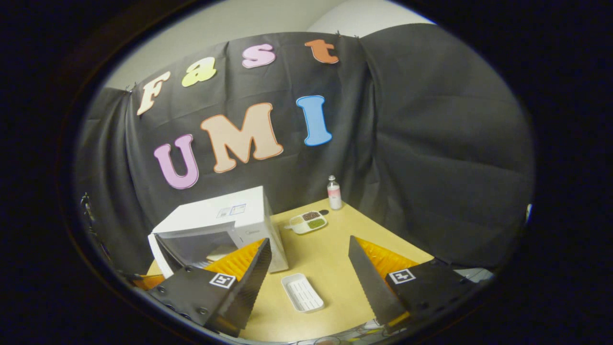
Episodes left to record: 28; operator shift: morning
Query: In this photo, does the point at [306, 221] lie less than 27 cm from the point the shot was taken from?
Result: Nope
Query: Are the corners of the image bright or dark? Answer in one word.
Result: Dark
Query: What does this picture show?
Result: A two-jawed gripper reaches over a table holding a white microwave, a bottle and some small dishes, in front of a dark cloth with colourful letters.
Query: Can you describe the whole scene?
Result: Seen through a round fisheye view, a light wooden-looking table holds a white microwave, a white tray, a dish with dark and green contents, and a bottle. Two gripper jaws with orange parts and square black-and-white markers reach in from the bottom. Behind the table hangs a black cloth with large colourful letters on it.
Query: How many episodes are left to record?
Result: 28 episodes
